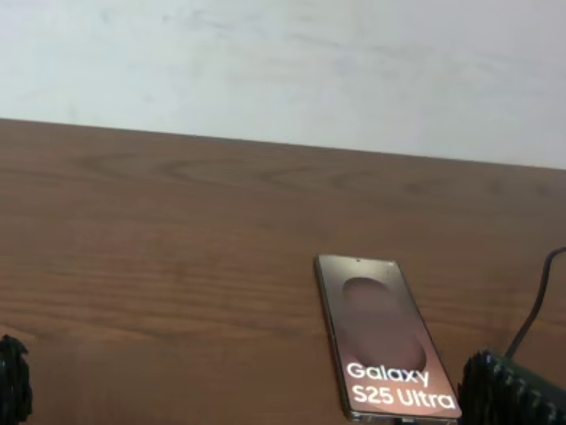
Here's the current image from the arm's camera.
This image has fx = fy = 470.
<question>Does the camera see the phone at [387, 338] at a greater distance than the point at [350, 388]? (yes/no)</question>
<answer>yes</answer>
